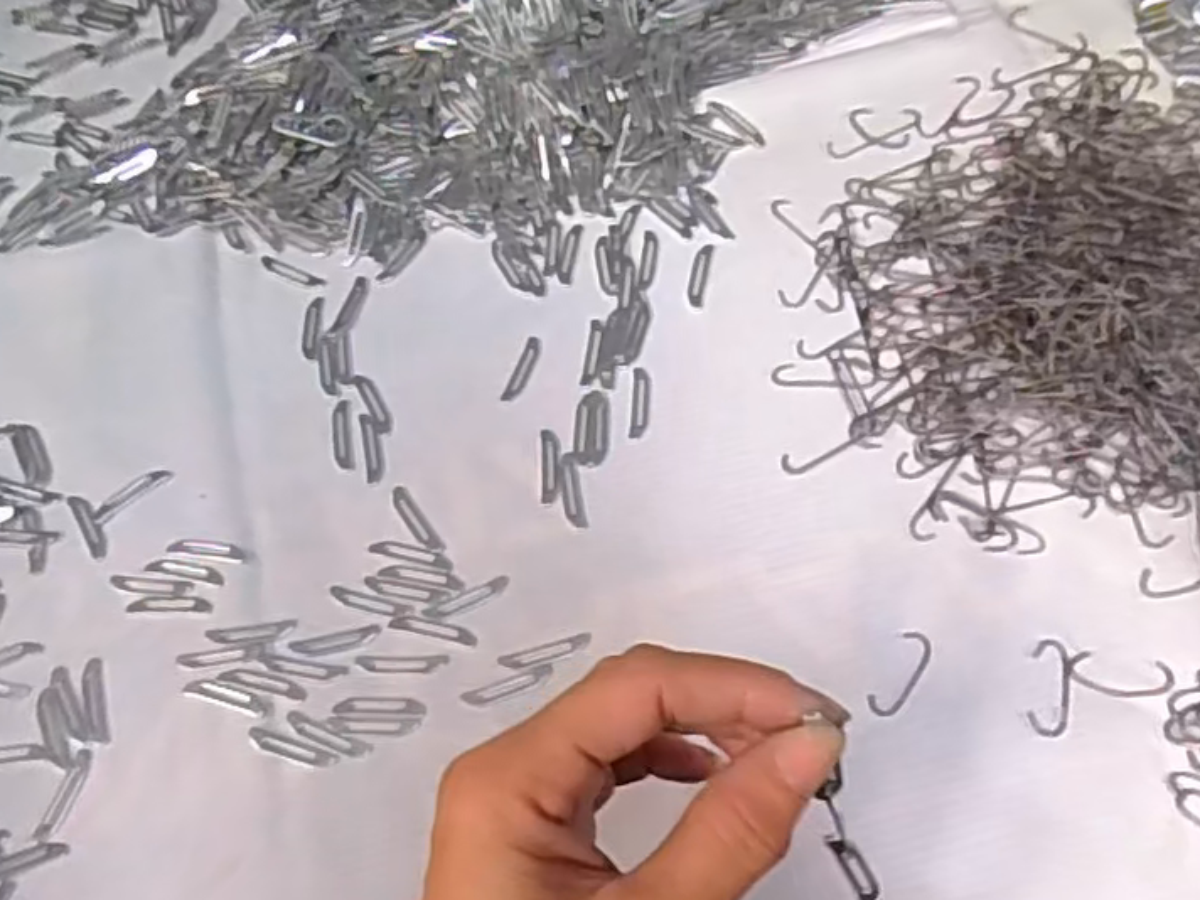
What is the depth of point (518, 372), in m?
0.429
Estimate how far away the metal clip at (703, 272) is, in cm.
44.1
